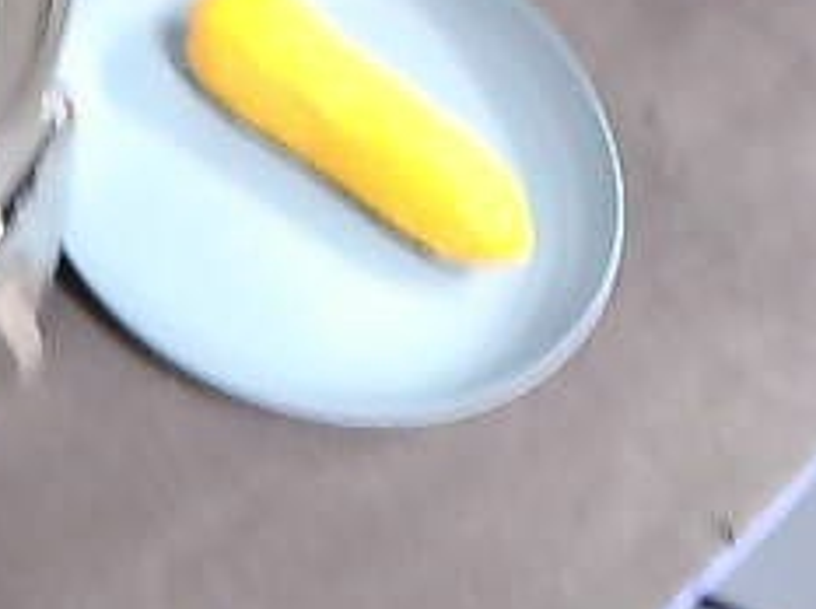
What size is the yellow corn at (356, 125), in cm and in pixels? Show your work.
True size ≈ 13.1 cm
Edges: (201, 0), (522, 260)
Size in the image = √((522 - 201)² + (260 - 0)²) = 413 px
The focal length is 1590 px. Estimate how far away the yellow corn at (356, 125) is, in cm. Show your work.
Distance = focal length · true size / size in the image = 1590 · 13.1 / 413 = 50.4 cm
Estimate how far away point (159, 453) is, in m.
0.468
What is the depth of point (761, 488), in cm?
51.3
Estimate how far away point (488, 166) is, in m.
0.503
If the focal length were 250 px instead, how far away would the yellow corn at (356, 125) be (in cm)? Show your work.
Distance = focal length · true size / size in the image = 250 · 13.1 / 413 = 7.9 cm
